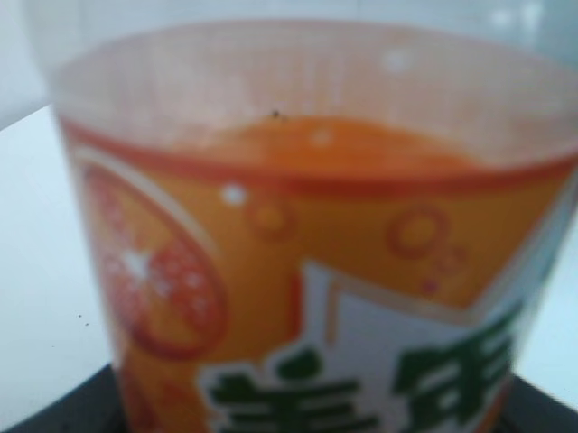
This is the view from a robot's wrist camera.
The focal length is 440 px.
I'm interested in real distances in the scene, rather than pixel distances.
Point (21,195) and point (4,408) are 19.6 centimetres apart.
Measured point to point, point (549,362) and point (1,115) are 56.5 centimetres apart.
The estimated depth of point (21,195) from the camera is 33.4 centimetres.
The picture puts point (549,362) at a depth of 20.2 centimetres.
